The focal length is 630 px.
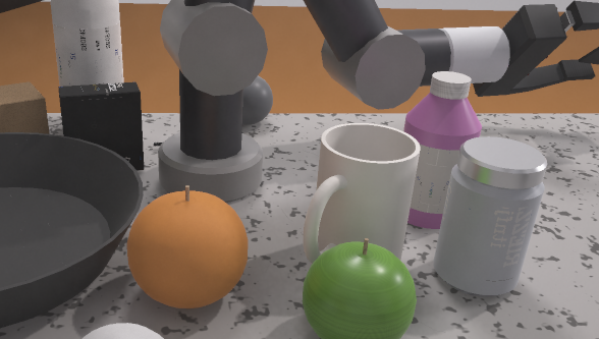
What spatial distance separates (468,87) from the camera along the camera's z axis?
1.656 feet

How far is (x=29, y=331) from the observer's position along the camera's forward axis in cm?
38.8

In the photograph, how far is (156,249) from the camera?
1.252 ft

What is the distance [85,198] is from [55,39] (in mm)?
187

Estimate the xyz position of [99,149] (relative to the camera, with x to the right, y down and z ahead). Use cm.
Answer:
(-17.1, -1.7, 53.1)

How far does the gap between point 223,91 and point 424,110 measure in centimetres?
16.2

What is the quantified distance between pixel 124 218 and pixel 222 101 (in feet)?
0.423

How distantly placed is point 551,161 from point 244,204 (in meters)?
0.339

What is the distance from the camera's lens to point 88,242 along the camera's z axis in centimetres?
47.4

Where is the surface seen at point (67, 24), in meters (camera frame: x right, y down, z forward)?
(-0.223, -0.139, 0.599)

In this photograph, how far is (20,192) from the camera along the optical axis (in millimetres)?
534

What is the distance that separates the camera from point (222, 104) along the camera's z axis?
528mm

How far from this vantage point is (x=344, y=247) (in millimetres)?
388

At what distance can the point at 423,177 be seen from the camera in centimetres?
52.1

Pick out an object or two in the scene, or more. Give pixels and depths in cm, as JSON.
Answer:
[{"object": "mug", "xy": [362, 188], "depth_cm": 42.6}, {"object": "bottle", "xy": [86, 19], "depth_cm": 59.7}, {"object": "box", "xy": [105, 117], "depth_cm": 56.1}, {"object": "jar", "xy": [489, 215], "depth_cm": 42.4}]
